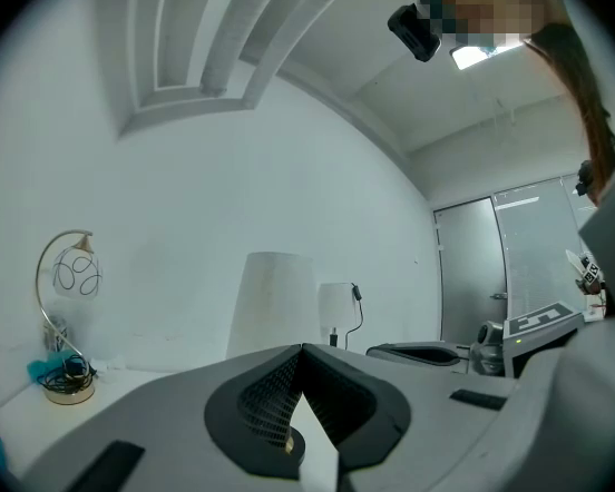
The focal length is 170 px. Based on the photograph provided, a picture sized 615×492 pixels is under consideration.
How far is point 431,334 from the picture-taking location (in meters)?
1.630

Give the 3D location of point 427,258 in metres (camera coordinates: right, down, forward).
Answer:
(1.459, 0.134, 1.794)

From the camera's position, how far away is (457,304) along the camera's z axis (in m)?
1.777

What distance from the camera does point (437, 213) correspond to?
221.7cm

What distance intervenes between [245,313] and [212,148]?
0.750 m

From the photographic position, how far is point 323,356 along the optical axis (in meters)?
0.081

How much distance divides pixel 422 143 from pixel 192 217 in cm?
350.0

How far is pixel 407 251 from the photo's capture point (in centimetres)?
146.3

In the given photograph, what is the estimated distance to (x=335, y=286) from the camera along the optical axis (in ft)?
2.190

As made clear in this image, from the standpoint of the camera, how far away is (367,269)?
3.426ft

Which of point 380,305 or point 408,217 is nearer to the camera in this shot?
point 380,305

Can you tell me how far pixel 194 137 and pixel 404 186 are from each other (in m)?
2.018

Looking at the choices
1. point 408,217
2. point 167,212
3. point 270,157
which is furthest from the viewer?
point 408,217

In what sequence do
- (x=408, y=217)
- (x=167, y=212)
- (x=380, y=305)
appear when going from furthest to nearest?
(x=408, y=217) → (x=380, y=305) → (x=167, y=212)

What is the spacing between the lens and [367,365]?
0.070m

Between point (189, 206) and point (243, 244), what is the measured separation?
0.250m

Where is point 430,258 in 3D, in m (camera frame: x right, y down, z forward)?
(1.585, 0.140, 1.881)

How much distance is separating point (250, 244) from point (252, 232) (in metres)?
0.053

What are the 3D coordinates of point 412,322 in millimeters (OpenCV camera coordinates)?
(999, 705, 1336)

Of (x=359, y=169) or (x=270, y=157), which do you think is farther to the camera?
(x=359, y=169)

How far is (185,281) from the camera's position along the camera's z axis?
0.494 m

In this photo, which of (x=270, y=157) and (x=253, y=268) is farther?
(x=270, y=157)

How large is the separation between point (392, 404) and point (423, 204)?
2.725 m
